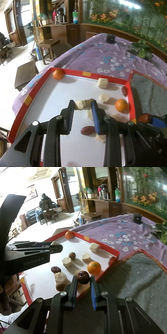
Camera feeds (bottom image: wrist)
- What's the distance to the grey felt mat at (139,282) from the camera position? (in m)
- Close to 0.153 m.
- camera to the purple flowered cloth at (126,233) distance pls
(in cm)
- I'd estimate 32.8 cm.
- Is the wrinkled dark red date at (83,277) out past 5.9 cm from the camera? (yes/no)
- yes
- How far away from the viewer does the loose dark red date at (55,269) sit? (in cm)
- Approximately 19.1 cm.
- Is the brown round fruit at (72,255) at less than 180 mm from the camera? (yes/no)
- no
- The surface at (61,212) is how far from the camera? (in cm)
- It's about 385.3 cm away.
